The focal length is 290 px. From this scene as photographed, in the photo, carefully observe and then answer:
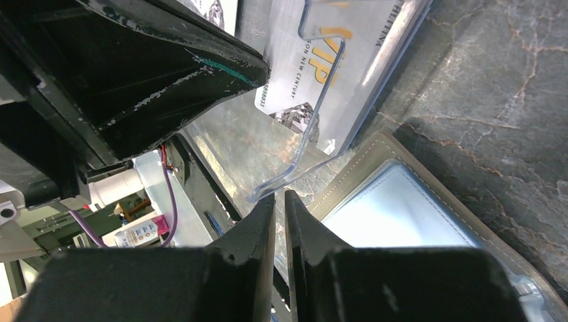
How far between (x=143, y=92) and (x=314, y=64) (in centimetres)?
8.4

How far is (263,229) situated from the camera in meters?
0.092

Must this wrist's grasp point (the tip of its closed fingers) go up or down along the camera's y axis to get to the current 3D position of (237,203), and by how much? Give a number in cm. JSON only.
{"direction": "down", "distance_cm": 2.9}

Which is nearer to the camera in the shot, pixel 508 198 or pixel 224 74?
pixel 508 198

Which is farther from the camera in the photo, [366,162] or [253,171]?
[253,171]

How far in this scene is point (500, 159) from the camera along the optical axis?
3.98 inches

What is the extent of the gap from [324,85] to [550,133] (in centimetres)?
9.3

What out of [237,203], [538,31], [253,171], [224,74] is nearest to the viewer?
[538,31]

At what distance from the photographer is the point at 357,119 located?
0.472ft

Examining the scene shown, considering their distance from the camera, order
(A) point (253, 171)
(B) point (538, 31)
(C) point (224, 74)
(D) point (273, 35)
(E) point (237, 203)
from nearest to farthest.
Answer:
1. (B) point (538, 31)
2. (C) point (224, 74)
3. (D) point (273, 35)
4. (A) point (253, 171)
5. (E) point (237, 203)

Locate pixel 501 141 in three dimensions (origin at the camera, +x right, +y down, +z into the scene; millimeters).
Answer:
(75, -7, 99)

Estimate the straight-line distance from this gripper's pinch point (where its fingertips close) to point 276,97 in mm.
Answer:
72

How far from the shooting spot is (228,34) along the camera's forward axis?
124 millimetres

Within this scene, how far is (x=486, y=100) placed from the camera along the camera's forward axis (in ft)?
0.321

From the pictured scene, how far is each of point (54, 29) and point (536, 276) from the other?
0.175 m

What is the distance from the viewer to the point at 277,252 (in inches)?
11.02

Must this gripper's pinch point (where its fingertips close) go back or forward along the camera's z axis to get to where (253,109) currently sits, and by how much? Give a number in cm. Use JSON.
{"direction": "forward", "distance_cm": 7.4}

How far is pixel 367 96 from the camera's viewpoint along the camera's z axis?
0.441ft

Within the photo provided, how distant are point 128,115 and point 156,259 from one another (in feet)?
0.340

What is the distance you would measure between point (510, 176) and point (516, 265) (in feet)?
0.108

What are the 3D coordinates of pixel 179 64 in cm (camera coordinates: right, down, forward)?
(-4.0, -3.8, 11.3)

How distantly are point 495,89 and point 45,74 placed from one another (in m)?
0.136

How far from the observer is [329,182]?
181 millimetres

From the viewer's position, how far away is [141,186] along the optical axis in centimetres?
96.0

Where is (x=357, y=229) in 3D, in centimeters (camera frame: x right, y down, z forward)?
(3.8, 3.4, 14.7)

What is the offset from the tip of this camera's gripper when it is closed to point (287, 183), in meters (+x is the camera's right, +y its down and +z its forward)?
(0.005, -0.001, 0.072)

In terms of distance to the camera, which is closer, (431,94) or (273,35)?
(431,94)
